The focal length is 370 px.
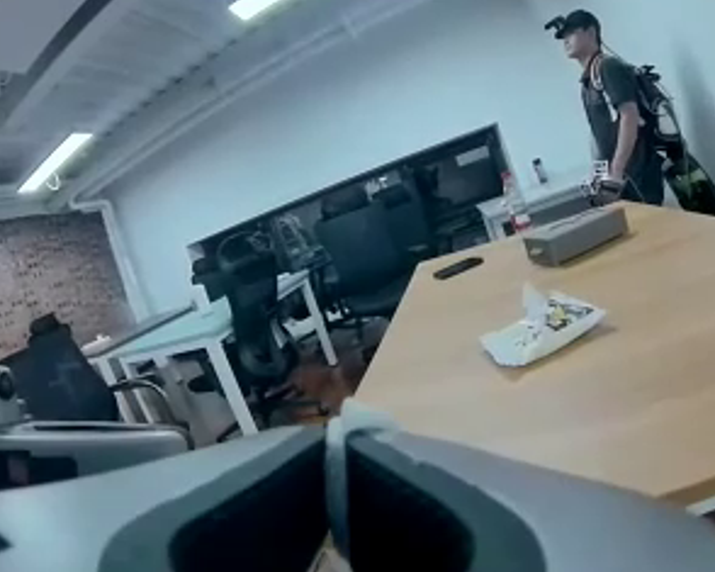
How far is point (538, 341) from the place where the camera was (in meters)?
0.485

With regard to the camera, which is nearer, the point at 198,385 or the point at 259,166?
the point at 198,385

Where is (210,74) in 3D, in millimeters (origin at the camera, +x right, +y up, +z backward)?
(-1297, 1870, -2793)

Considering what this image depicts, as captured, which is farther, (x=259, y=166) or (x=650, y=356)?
(x=259, y=166)

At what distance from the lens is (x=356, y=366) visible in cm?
270.1

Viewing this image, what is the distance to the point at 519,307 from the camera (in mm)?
677

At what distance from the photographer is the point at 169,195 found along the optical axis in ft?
12.670

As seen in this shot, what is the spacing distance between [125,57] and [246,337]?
264.4 cm

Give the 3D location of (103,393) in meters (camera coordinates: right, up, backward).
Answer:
(-1.233, -0.551, -1.556)

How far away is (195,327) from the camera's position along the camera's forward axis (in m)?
1.895

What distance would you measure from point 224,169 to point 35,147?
204.4 centimetres

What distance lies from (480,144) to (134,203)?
403.2 cm

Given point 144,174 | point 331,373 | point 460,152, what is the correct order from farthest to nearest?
point 144,174 > point 460,152 > point 331,373

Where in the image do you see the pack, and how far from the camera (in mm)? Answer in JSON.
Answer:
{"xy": [543, 334], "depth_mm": 489}

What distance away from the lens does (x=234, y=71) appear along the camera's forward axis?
270.4 centimetres

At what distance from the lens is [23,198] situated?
10.388 ft

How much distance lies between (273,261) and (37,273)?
133.05 inches

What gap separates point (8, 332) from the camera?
2955mm
